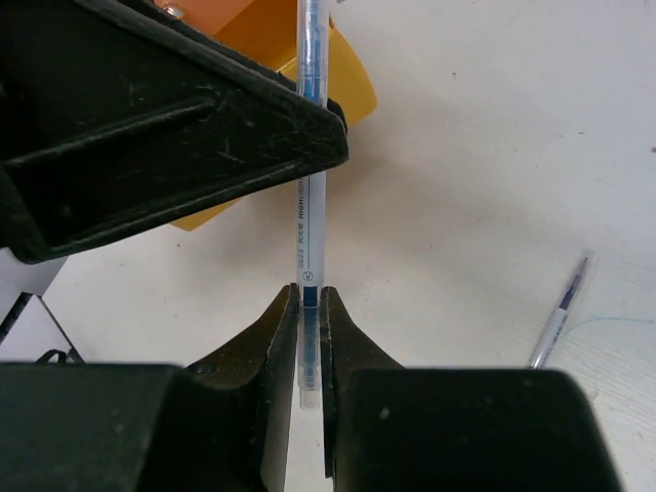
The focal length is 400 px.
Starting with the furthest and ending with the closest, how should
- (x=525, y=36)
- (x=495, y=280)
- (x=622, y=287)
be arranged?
(x=525, y=36)
(x=495, y=280)
(x=622, y=287)

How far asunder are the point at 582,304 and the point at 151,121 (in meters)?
0.313

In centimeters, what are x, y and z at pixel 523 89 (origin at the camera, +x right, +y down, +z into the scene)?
(19.0, -15.8, 38.7)

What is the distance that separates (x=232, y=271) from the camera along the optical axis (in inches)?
19.16

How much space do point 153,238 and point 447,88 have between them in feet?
1.469

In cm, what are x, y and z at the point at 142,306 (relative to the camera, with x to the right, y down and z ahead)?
(-25.2, 7.5, 54.3)

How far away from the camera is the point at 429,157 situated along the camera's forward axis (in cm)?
41.0

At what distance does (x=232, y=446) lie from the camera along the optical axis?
5.8 cm

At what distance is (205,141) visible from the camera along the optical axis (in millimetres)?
101

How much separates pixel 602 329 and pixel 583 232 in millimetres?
77

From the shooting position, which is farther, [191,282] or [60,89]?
[191,282]

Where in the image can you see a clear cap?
(313, 51)

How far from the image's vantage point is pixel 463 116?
1.342ft

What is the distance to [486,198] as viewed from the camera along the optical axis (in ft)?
1.193

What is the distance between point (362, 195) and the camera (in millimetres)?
433

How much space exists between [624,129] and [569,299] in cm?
15.4

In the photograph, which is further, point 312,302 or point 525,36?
point 525,36

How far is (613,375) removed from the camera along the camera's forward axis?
0.270 m
